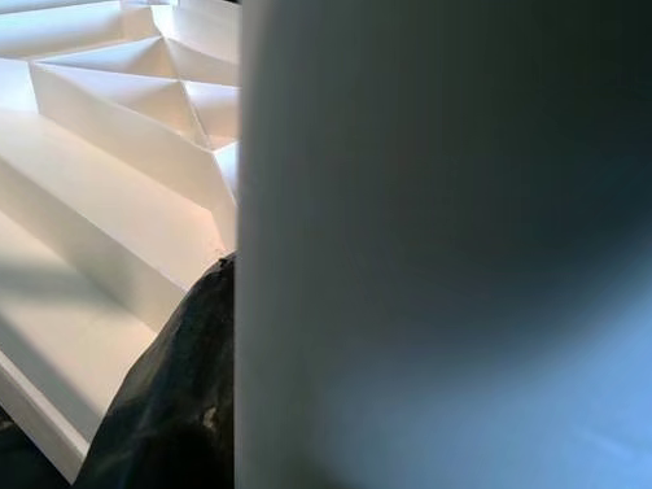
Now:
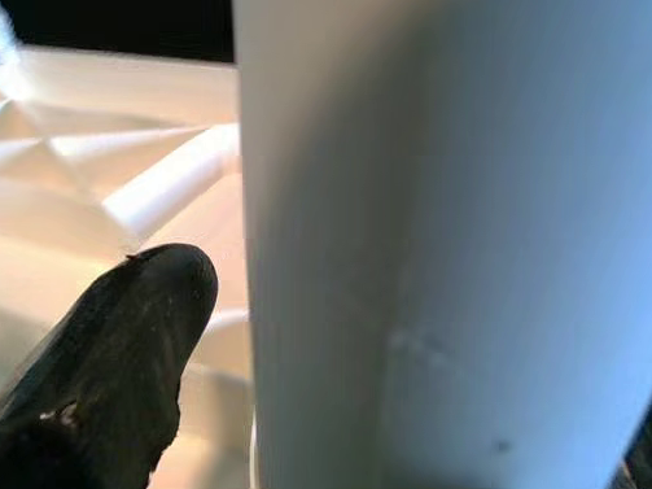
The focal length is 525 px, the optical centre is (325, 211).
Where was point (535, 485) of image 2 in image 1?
out of view
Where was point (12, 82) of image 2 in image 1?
[167, 20]
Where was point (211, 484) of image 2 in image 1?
hidden
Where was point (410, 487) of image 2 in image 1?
out of view
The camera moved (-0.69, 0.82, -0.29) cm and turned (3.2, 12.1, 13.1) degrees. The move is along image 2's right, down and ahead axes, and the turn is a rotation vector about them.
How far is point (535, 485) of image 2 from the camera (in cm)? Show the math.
In image 1: out of view, so can't triangulate
Estimated depth ≈ 5.8 cm
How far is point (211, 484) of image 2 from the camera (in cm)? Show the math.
In image 1: hidden, so can't triangulate
Estimated depth ≈ 12.3 cm
